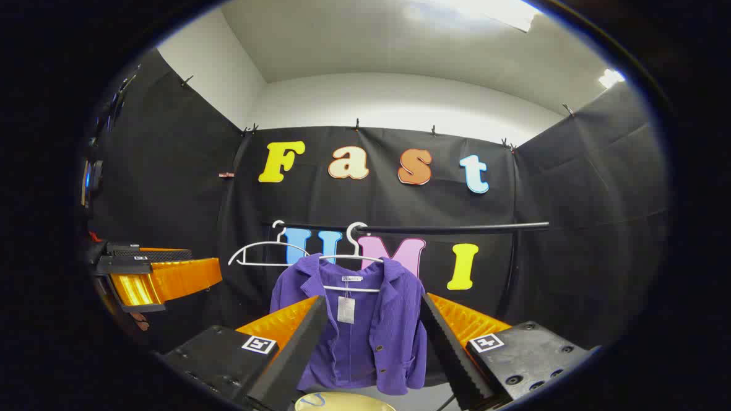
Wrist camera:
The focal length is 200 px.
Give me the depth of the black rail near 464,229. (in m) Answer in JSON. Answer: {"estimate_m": 0.325}
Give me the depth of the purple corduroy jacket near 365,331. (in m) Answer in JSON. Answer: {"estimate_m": 0.427}
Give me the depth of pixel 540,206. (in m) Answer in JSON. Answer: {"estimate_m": 0.812}
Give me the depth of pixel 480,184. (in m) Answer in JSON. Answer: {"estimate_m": 1.024}
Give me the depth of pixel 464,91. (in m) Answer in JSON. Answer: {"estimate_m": 1.660}
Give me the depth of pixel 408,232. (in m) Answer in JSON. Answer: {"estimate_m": 0.405}
